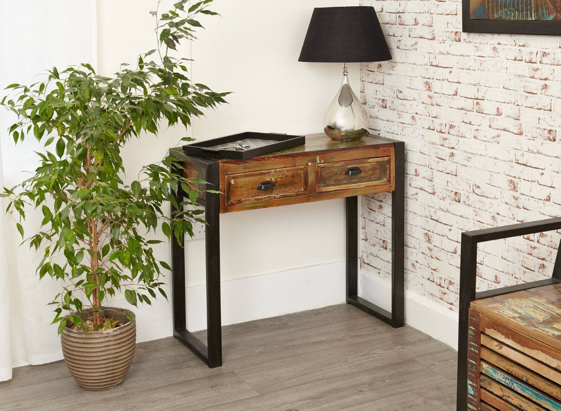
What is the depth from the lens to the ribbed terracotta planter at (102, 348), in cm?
251.6
